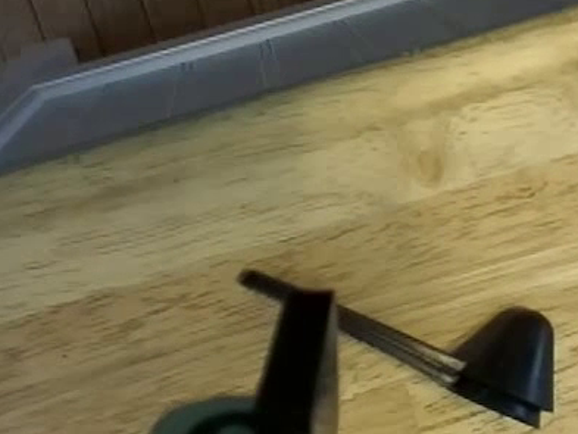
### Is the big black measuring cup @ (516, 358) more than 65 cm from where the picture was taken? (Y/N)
N

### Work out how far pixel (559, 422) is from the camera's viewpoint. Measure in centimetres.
approx. 38.5 cm

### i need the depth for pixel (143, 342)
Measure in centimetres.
approx. 36.7 cm

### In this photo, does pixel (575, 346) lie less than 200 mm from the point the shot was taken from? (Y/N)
N

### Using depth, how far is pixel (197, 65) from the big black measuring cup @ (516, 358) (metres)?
approx. 0.462 m

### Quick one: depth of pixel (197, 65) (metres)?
approx. 0.765 m

